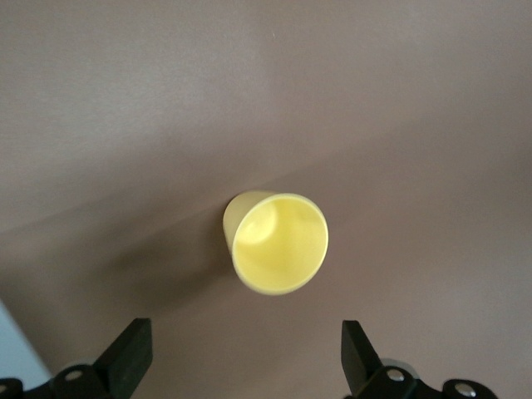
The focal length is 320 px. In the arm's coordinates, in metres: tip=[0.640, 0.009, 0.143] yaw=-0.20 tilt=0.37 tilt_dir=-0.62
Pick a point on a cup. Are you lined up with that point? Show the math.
Cup: pixel (276, 232)
Spot straight below the gripper: (202, 234)
Offset right in the picture ≈ 0.065 m
Offset up in the picture ≈ 0.001 m
Picture right, in the arm's axes = (cos(yaw), sin(yaw)) = (cos(-0.20), sin(-0.20)) = (0.980, -0.199)
Picture up, in the arm's axes = (-sin(yaw), cos(yaw)) = (0.199, 0.980)
Move = offset right × picture right + offset up × picture up = 0.065 × (0.980, -0.199) + 0.001 × (0.199, 0.980) = (0.064, -0.012) m
Target = tip + move = (0.640, 0.009) + (0.064, -0.012) = (0.704, -0.003) m
Distance to move = √(0.064² + (-0.012)²) = 0.065 m
Lined up (within 0.02 m)? 0.065 ≥ 0.02, so no
